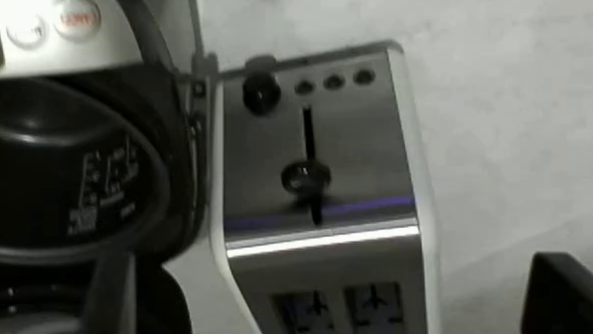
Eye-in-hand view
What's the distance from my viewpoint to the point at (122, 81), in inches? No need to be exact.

14

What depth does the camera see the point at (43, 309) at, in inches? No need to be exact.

20

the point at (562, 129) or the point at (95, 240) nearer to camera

point at (95, 240)

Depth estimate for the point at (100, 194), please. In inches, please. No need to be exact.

21

